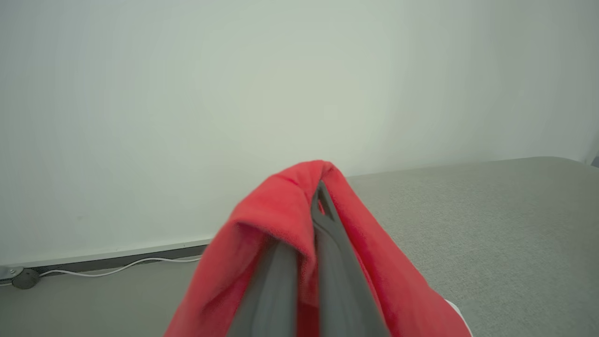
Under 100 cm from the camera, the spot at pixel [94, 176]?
Yes
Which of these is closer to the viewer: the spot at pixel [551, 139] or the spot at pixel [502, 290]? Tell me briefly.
Going with the spot at pixel [502, 290].
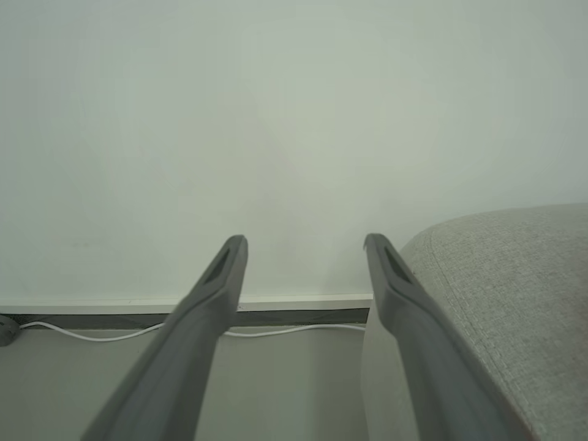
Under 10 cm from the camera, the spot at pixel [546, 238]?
No
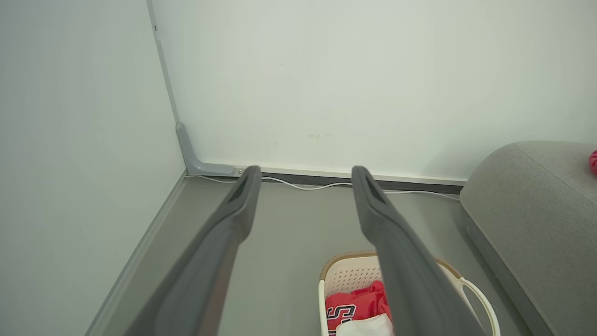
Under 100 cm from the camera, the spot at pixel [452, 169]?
Yes
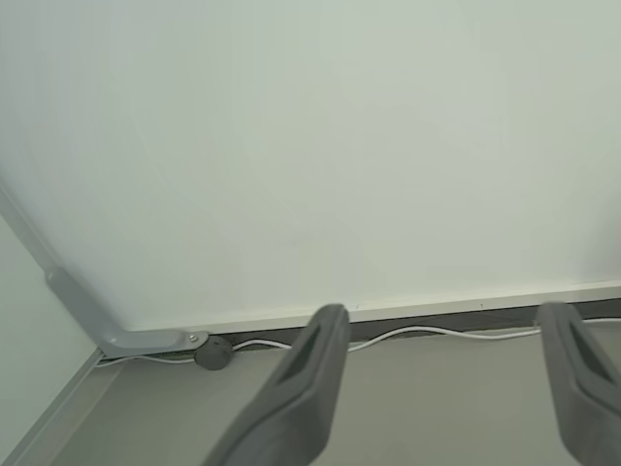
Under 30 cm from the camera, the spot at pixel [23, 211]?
No
